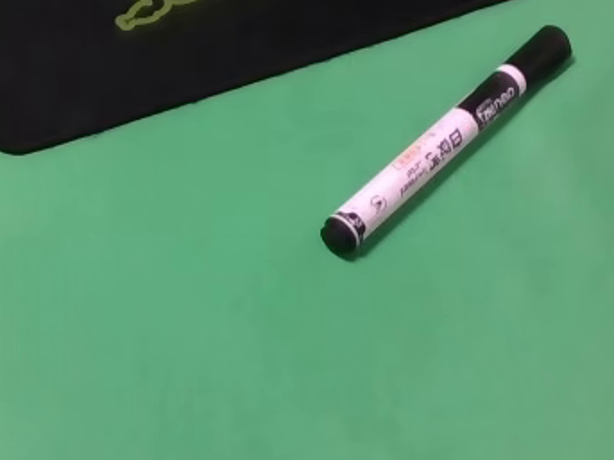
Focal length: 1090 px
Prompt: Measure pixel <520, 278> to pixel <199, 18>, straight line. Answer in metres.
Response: 0.179 metres

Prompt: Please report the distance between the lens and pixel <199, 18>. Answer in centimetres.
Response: 47.9 centimetres

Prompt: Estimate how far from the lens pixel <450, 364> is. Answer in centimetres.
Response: 39.9 centimetres

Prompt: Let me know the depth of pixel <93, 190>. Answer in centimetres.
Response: 42.7 centimetres

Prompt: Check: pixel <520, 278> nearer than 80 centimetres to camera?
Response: yes

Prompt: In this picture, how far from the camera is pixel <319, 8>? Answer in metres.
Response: 0.489 metres

